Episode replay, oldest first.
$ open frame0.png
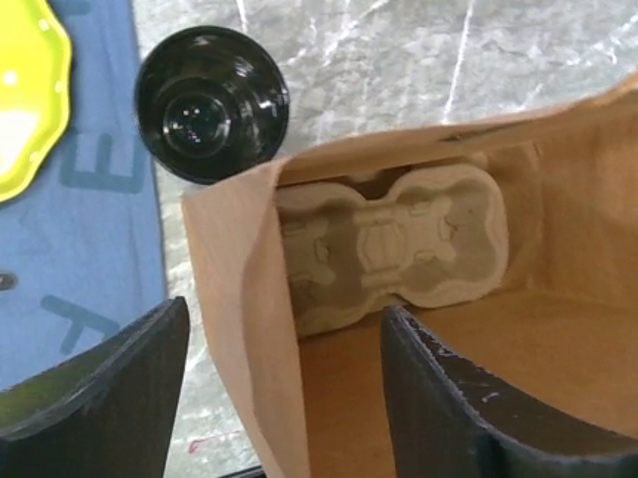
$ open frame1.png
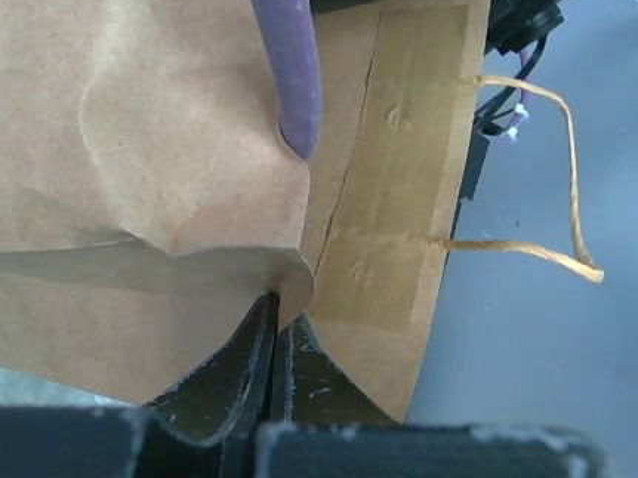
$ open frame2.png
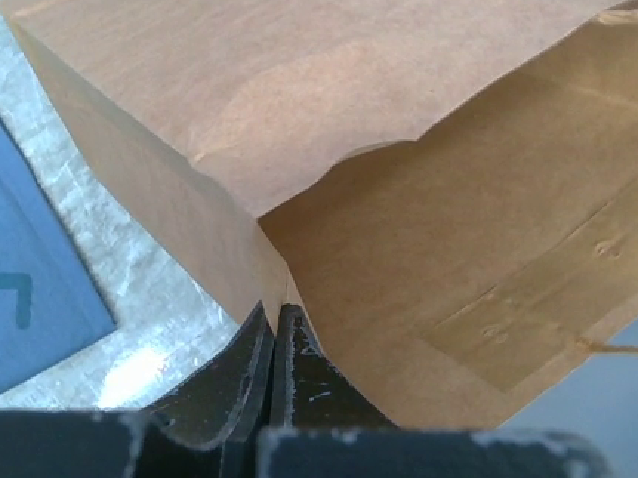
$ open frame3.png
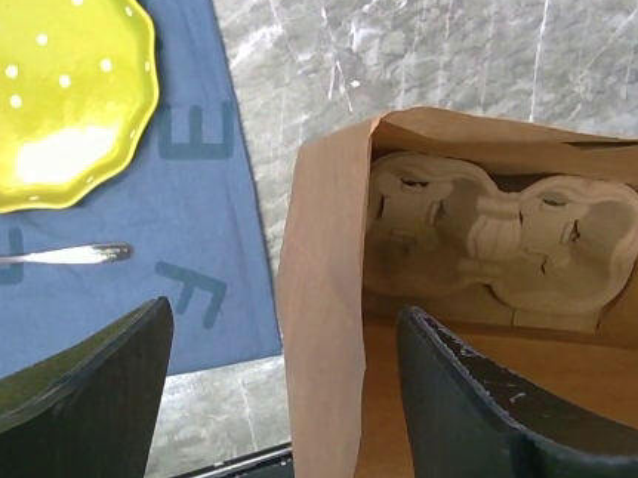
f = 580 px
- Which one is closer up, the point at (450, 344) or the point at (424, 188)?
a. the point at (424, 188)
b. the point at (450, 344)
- b.
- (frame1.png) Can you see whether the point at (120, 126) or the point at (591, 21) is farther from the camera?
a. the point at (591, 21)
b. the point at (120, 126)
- a.
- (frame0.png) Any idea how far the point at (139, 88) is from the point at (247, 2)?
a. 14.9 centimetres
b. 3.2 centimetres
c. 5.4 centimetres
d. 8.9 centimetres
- a.
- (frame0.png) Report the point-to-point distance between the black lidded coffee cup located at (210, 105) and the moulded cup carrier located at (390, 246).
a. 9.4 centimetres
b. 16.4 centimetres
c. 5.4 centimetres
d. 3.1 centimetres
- b.
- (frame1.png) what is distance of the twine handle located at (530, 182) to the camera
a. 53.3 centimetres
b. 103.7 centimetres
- a.
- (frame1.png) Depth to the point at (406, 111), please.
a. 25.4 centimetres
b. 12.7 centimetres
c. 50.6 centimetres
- a.
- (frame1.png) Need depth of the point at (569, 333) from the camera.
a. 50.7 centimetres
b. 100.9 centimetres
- a.
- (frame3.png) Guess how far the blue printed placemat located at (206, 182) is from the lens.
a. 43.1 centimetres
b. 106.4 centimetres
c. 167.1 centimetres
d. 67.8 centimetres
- a.
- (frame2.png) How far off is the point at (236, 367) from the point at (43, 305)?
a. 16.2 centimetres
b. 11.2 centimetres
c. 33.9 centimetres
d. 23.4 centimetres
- c.
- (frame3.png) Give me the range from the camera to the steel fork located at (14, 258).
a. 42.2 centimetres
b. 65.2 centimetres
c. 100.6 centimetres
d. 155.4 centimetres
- a.
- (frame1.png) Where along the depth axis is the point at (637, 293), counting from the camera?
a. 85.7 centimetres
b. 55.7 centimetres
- b.
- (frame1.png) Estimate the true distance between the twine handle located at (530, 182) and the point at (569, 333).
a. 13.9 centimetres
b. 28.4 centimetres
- a.
